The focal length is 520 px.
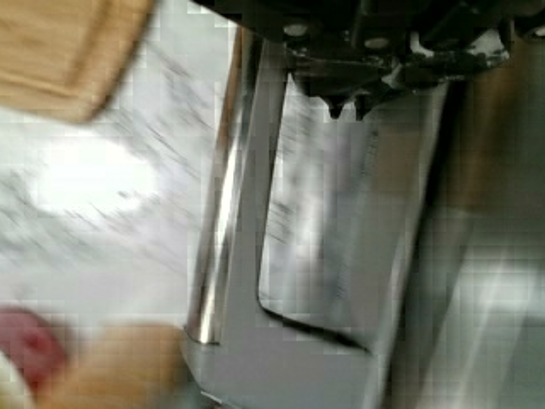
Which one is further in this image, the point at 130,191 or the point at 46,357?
the point at 130,191

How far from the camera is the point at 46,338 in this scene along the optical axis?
0.328m

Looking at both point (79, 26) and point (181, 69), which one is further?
point (181, 69)

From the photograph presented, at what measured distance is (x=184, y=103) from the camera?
0.356 meters

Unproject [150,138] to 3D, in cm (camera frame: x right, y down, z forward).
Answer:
(-8.3, -4.5, 35.4)

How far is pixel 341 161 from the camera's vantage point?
1.182 feet

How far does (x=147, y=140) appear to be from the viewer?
0.354 meters

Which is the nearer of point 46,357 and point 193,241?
point 46,357

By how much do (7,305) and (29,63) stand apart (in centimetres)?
15.9

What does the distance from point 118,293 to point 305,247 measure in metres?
0.132

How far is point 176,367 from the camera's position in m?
0.305

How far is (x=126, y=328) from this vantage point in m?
0.346

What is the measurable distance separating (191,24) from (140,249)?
15.7cm

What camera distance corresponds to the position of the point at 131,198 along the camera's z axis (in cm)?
35.4

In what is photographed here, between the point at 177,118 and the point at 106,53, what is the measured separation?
0.061 metres

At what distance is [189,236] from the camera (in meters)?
0.359

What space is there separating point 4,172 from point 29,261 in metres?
0.061

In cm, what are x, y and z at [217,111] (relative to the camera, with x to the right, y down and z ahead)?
(-3.8, -6.4, 35.8)

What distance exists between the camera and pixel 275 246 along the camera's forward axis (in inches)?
14.30

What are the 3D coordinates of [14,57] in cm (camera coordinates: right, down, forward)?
(-16.1, -9.2, 32.4)

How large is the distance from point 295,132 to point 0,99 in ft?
0.624
